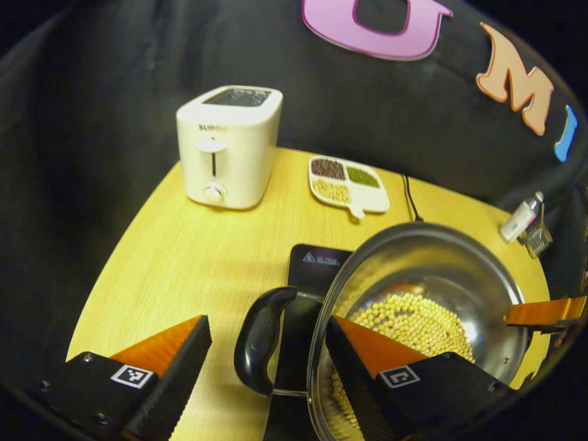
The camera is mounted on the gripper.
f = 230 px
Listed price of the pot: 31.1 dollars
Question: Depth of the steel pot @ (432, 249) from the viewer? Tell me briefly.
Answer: Its depth is about 21.0 cm.

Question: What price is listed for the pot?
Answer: 31.1 dollars

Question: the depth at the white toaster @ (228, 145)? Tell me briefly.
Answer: Around 25.1 cm.

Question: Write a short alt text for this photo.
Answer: A robot's wrist view of a kitchen-style tabletop with a toaster, a metal pot and a divided dish.

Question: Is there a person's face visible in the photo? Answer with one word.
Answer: No

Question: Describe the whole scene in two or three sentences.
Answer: A light wooden table holds a white toaster, a small divided dish of beans or grains, and a shiny metal pot with pale yellow beans inside. Black and orange gripper parts reach in from the bottom and right edges. Dark fabric hangs behind the table, with large colourful letters on it.

